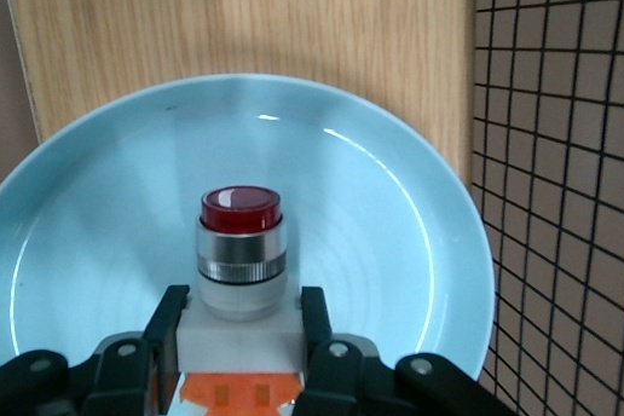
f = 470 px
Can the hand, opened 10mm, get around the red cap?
no

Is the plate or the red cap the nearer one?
The red cap is closer to the camera.

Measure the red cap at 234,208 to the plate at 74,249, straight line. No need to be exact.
Around 65mm, point to point.

